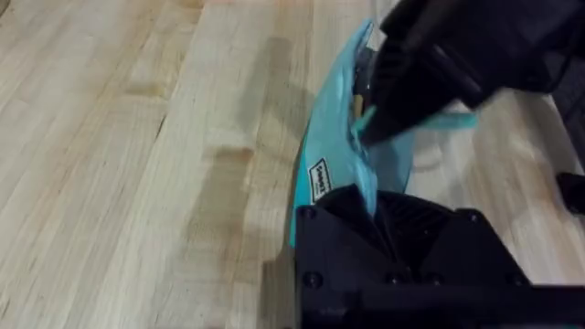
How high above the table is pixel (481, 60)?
7.9 inches
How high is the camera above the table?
10.6 inches
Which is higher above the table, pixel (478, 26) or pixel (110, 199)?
pixel (478, 26)
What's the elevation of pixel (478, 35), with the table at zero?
8.1 inches
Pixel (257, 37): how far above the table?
0.0 inches
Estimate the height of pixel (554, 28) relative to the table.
8.4 inches
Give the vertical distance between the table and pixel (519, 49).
8.1 inches
